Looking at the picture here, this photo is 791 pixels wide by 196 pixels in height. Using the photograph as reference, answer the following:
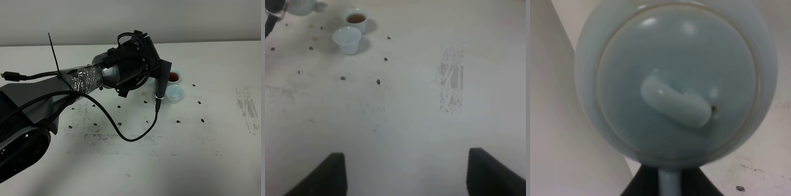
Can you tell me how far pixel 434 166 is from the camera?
327 mm

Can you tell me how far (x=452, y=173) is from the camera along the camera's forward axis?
318 mm

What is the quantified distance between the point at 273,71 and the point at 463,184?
0.468 meters

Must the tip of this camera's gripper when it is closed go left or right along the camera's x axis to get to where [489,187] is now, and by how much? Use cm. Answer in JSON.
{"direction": "right", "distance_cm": 3.0}

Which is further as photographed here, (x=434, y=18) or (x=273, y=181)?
(x=434, y=18)

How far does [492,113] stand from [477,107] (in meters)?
0.029

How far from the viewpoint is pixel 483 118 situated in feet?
1.256

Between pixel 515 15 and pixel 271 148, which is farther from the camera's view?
pixel 515 15

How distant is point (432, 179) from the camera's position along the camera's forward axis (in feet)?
1.031

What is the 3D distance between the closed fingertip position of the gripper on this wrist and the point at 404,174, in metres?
0.222

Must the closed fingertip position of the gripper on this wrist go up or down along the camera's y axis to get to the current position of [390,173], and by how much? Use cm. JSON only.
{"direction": "down", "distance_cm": 8.9}

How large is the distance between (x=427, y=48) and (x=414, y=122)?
8.34 inches

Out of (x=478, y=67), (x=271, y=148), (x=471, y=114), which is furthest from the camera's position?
(x=478, y=67)

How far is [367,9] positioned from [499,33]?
14.67 inches

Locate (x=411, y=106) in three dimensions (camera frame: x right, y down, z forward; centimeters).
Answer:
(3.2, 3.0, 39.7)

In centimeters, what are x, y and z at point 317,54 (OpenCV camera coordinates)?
(-18.4, -8.6, 48.4)

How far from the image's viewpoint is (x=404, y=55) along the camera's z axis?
485 mm

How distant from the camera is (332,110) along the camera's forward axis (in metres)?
0.389

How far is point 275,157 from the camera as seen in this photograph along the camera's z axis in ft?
1.092

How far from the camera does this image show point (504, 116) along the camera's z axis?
0.385 m

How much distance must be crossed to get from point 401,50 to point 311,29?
24.9cm

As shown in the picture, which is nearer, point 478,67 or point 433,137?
point 433,137

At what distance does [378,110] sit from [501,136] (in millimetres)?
223

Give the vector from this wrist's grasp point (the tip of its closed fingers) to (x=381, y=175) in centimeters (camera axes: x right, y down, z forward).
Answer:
(-2.7, 9.1, 20.1)

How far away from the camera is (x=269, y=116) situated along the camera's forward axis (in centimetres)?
38.0

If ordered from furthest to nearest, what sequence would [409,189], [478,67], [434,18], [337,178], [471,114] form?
[434,18] → [478,67] → [471,114] → [409,189] → [337,178]

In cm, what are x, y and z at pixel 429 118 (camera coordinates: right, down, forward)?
(6.3, 5.1, 38.0)
